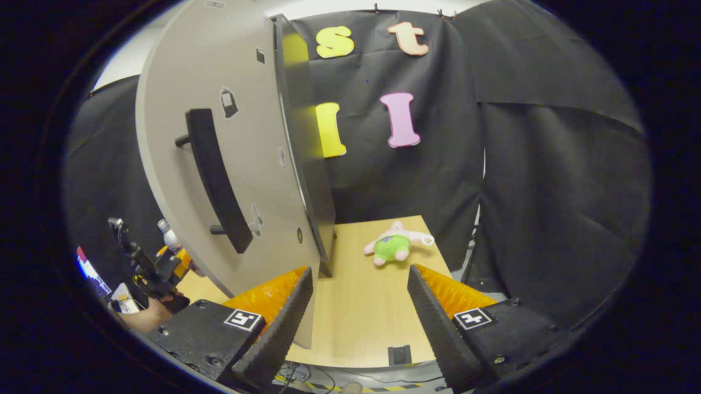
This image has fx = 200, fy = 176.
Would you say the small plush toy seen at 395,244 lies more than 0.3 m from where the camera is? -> yes
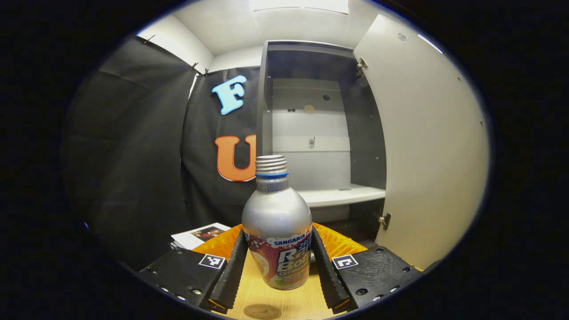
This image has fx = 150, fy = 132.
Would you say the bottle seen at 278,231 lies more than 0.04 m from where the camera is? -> yes
